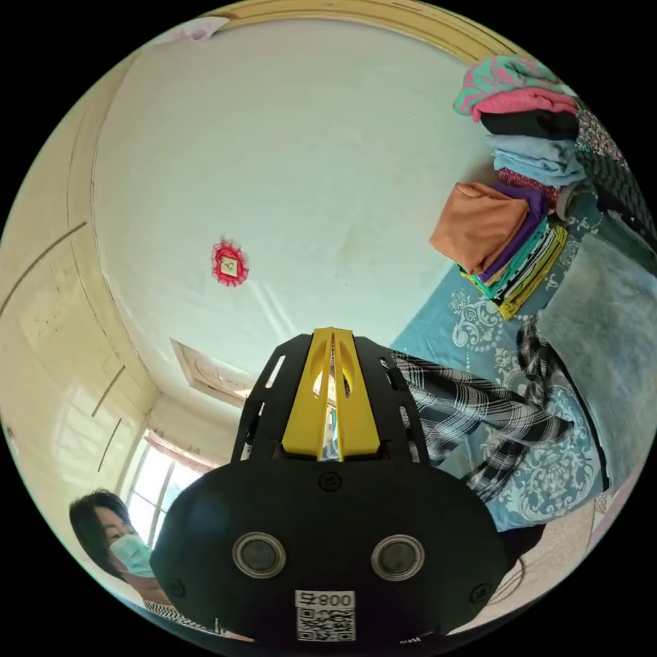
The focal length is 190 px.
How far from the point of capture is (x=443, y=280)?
2.811ft

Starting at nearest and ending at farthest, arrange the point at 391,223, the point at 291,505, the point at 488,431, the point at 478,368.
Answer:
the point at 291,505
the point at 488,431
the point at 478,368
the point at 391,223

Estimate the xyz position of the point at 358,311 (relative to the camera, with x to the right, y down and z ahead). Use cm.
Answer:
(18.5, -13.4, 110.0)

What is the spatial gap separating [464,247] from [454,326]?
0.347 metres

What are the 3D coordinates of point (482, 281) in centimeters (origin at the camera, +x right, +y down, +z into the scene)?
(45.0, -15.3, 43.5)

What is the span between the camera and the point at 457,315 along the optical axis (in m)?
0.689

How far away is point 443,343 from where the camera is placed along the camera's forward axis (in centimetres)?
70.8

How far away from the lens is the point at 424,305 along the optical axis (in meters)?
0.960

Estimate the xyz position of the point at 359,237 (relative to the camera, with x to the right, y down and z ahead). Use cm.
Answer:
(15.3, -45.4, 82.9)

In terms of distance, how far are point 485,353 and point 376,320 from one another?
0.674 m

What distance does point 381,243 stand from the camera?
0.825 metres

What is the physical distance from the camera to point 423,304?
37.46 inches

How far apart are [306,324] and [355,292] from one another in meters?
0.392

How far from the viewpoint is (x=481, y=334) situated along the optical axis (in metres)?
0.526

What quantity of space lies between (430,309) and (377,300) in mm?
291

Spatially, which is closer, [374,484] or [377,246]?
[374,484]

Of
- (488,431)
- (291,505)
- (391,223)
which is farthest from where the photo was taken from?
(391,223)

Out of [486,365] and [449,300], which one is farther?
[449,300]

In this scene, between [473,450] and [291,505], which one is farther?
[473,450]

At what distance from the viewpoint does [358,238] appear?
2.732 feet

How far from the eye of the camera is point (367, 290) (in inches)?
39.50

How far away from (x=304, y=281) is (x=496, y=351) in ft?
3.065

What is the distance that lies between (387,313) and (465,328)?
48.1cm
